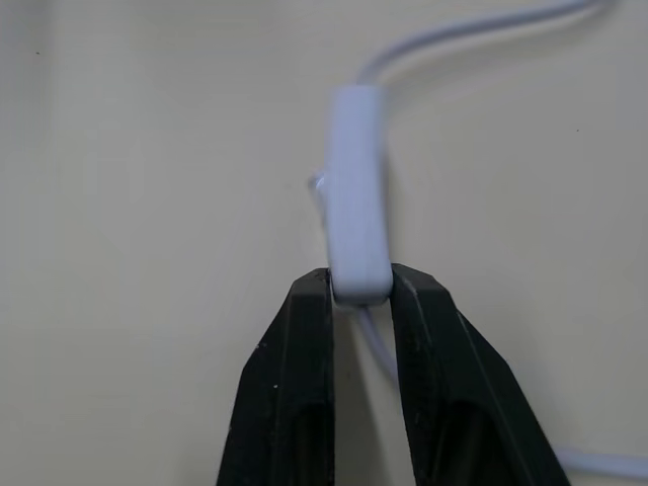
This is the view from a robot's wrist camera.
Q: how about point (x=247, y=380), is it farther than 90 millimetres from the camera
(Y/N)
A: N
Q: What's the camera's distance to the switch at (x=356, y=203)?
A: 9.4 centimetres
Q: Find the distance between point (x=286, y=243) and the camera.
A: 11.5 centimetres
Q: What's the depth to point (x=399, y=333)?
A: 8.2 centimetres
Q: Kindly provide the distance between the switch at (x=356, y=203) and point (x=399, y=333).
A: 3.2 centimetres
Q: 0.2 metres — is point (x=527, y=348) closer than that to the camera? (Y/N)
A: Y
